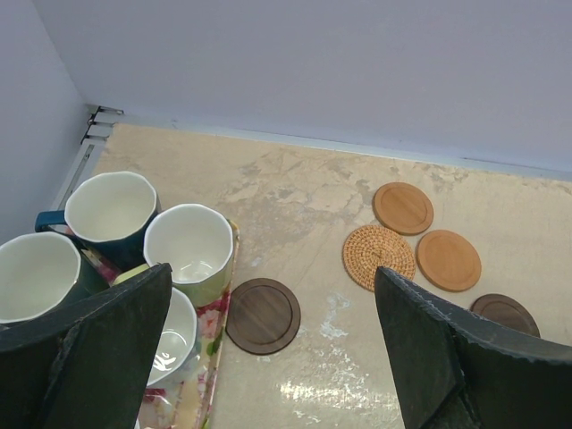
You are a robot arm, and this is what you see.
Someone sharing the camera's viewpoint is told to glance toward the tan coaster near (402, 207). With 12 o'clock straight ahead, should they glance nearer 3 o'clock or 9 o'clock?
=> 3 o'clock
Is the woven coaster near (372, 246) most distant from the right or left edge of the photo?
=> left
